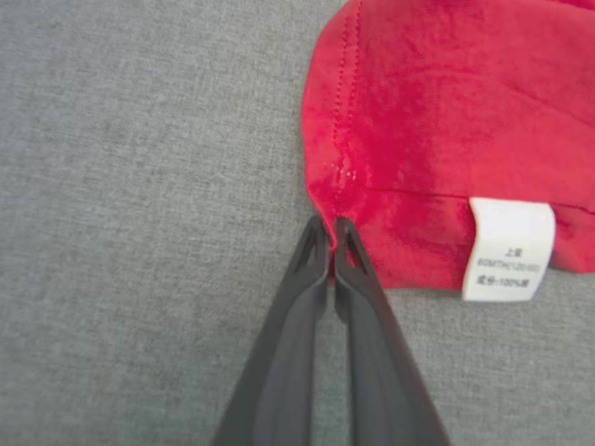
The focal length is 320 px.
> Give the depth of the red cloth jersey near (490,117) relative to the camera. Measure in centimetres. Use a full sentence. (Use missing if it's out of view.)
The red cloth jersey near (490,117) sits 9.5 centimetres from the camera.
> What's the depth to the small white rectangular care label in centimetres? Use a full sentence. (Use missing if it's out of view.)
Looking through the camera, the small white rectangular care label is about 8.2 centimetres away.
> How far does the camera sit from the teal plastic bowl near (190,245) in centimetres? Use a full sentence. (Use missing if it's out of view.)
missing
